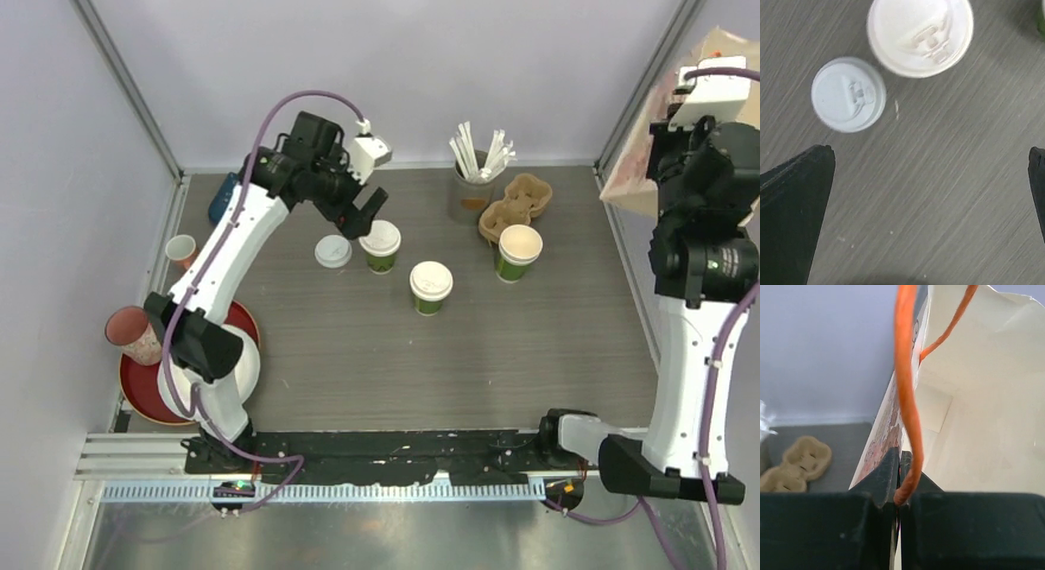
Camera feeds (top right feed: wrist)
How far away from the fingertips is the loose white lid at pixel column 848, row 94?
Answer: My estimate: 26.9 cm.
